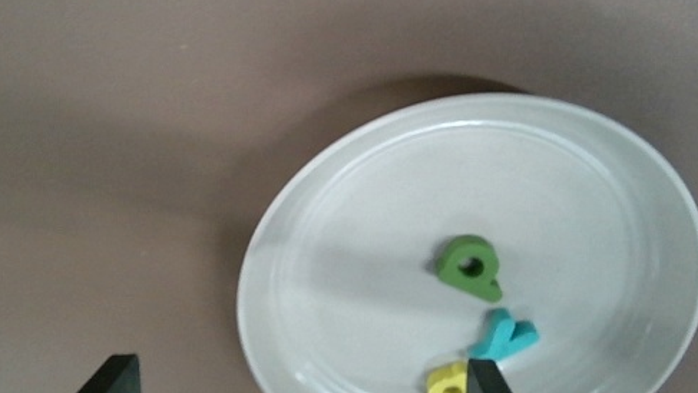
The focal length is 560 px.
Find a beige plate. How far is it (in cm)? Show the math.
Position in the image: (356, 253)
Opposite edges: (247, 358), (697, 208)
Size in the image = √((697 − 247)² + (358 − 208)²) = 474 px
Physical size ≈ 19.5 cm
Depth = focal length × physical size ÷ size in the image = 560 × 19.5 ÷ 474 = 23.0 cm
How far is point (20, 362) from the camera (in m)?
0.28
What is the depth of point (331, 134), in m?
0.23
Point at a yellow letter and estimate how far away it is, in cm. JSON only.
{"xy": [447, 386], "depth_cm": 27.8}
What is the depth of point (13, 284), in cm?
25.8
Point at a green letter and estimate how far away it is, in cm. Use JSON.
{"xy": [472, 267], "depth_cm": 24.7}
